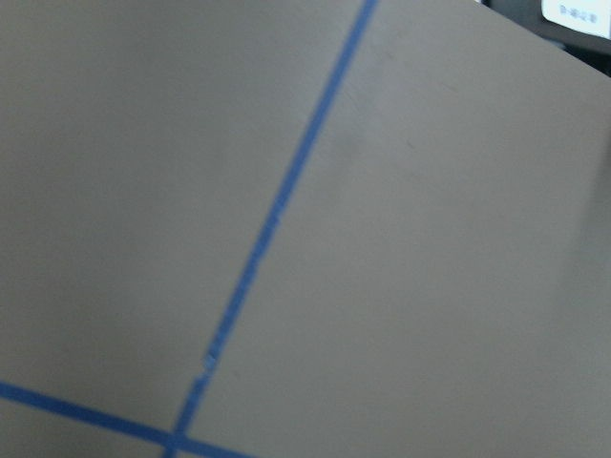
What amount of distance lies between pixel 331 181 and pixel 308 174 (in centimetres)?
1.8

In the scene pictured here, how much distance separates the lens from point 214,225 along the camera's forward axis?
1.018 feet

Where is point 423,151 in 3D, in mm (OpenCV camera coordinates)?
(92, -60, 349)

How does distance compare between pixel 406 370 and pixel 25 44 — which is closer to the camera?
pixel 25 44

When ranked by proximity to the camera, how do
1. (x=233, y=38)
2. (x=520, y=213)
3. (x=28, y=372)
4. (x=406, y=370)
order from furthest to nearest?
(x=520, y=213) > (x=406, y=370) > (x=233, y=38) > (x=28, y=372)

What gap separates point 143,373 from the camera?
0.297 metres

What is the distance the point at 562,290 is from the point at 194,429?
31.6cm

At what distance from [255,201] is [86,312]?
0.440 ft

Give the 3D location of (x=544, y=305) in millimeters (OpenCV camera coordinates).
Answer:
(200, 66, 371)

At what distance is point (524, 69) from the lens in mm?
371

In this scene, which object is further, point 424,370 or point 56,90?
point 424,370

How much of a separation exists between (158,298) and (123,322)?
2.7 cm

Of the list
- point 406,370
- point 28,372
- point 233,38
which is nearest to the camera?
point 28,372

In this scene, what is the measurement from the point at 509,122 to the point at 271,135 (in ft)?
0.656

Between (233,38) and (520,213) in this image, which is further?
(520,213)

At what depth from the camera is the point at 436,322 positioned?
0.348 meters

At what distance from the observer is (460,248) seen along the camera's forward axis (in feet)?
1.162

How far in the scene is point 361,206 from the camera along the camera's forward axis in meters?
0.336

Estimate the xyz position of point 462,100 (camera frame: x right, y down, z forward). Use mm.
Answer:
(126, -103, 357)

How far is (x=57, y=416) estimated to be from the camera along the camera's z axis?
28.5 cm

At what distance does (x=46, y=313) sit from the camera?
28.5 centimetres

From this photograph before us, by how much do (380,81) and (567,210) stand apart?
0.645 feet

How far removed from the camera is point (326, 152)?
330 millimetres
